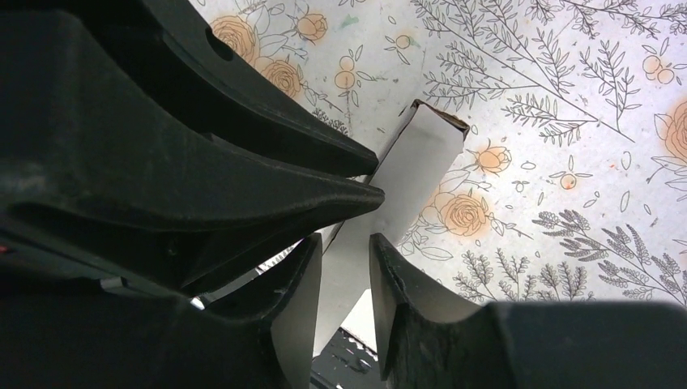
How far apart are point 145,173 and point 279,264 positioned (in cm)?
6.2

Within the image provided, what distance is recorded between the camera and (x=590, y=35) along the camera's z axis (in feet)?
0.654

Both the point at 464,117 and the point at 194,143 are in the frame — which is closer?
the point at 194,143

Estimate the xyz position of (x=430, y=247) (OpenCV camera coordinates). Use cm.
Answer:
(5.5, 3.2, 23.2)

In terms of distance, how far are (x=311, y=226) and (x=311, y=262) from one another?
24 millimetres

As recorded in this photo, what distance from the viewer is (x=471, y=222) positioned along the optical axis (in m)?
0.225

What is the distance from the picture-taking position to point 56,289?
0.073 meters

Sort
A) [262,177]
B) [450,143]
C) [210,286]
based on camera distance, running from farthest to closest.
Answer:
[450,143] > [210,286] > [262,177]

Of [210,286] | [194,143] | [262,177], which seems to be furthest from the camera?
[210,286]

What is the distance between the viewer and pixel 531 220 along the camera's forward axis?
8.66 inches

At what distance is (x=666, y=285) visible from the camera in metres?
0.214

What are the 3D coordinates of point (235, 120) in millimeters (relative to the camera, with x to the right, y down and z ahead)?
(-29, -21, 92)

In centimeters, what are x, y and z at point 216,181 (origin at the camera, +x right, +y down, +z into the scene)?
(-2.5, -0.3, 6.8)

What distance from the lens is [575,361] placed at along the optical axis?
0.098 ft

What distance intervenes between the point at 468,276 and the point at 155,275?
19.8 cm

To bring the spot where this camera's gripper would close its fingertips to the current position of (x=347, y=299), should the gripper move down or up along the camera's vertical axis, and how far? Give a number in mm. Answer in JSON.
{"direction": "down", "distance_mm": 27}

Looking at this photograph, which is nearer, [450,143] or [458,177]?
[450,143]

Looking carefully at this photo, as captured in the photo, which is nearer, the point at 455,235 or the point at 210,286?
the point at 210,286

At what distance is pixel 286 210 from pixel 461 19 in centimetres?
18.2

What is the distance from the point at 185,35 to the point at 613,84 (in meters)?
0.231

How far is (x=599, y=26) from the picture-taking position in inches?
7.79

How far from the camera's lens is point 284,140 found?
10.7cm

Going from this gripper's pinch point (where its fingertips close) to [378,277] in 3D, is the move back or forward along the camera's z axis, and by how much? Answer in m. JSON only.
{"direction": "back", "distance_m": 0.042}

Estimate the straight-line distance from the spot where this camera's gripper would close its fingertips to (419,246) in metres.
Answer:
0.098

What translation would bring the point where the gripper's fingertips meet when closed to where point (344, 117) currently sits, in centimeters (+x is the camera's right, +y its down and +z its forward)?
(-0.1, -7.1, 7.7)

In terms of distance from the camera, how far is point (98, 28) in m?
0.062

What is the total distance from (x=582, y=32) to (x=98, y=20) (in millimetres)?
236
